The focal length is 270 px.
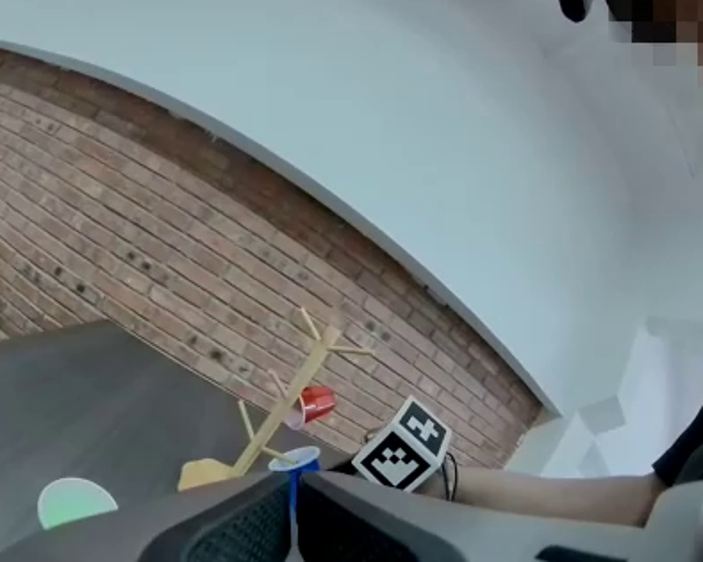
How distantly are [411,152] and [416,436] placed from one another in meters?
0.859

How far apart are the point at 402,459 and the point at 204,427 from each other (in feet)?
1.581

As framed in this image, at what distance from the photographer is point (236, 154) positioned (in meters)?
0.827

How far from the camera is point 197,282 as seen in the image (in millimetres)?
759

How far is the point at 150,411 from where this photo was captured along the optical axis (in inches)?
15.90

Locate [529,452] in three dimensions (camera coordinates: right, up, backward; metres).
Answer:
(1.012, -0.854, -1.200)

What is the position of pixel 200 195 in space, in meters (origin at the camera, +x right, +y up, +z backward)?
(-0.463, 0.293, -0.780)

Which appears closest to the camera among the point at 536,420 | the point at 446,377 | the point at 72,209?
the point at 72,209

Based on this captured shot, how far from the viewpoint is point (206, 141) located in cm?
79.4

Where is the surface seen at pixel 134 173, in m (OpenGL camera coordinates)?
(-0.677, 0.391, -0.706)

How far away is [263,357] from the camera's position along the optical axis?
2.676ft

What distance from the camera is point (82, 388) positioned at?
31.2 centimetres

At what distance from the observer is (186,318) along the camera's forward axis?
73.8 centimetres

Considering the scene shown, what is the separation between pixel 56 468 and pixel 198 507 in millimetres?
357

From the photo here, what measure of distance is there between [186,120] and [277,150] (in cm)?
38.4

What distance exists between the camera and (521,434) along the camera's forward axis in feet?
4.130

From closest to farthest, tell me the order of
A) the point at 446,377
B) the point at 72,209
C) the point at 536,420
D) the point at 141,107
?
the point at 72,209, the point at 141,107, the point at 446,377, the point at 536,420

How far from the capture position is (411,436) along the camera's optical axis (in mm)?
237

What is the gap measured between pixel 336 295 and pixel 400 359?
1.143 feet

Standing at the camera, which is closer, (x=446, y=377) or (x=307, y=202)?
(x=307, y=202)

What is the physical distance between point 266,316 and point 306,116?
0.626 m

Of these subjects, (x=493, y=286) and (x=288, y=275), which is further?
(x=493, y=286)

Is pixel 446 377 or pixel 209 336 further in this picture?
pixel 446 377
